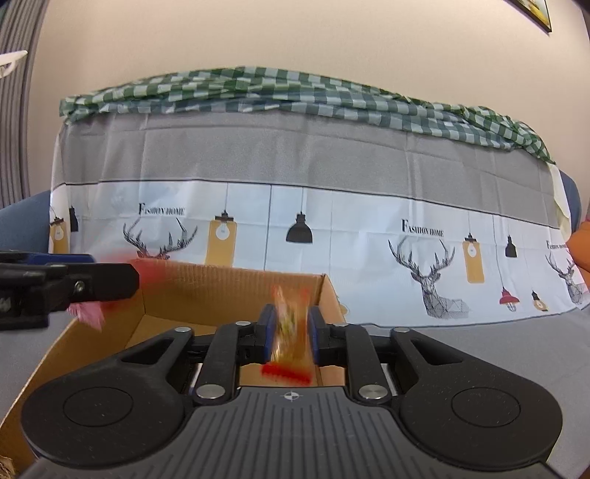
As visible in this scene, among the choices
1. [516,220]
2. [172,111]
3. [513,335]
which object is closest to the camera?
[513,335]

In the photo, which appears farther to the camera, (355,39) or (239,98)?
(355,39)

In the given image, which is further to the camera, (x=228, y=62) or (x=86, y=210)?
(x=228, y=62)

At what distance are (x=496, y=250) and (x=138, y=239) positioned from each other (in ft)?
3.012

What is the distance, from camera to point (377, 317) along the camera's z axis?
1.678ft

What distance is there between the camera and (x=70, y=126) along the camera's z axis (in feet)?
1.607

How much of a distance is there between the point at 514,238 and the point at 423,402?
0.864 m

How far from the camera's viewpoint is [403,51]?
662 mm

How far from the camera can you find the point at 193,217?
58.3 cm

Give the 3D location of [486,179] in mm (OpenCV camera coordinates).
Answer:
(565, -196, 638)

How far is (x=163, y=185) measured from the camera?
578 millimetres

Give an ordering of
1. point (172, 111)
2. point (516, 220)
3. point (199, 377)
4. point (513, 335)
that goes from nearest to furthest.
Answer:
point (199, 377)
point (513, 335)
point (172, 111)
point (516, 220)

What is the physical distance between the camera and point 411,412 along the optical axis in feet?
0.155

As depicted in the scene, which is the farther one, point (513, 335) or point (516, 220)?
point (516, 220)

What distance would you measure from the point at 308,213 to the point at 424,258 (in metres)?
0.293

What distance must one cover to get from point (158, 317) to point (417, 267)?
1.776 feet

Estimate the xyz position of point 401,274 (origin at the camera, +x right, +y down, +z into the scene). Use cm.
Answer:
(24.4, 6.1, 58.2)

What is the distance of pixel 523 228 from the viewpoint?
640 millimetres

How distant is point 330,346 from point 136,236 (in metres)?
0.599

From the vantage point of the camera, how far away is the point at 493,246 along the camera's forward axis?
61.7 cm

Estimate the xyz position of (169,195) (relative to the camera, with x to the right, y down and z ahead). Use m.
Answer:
(-0.282, -0.118, 0.579)

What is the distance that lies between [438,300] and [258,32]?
0.871 metres

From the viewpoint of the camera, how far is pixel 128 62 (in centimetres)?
61.3
